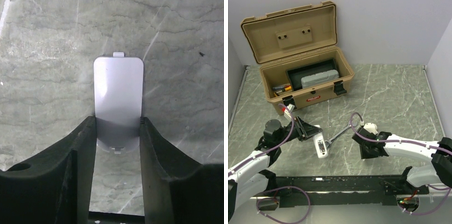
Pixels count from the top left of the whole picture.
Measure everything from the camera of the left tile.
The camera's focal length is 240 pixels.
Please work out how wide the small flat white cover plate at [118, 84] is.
2.8 cm or so.
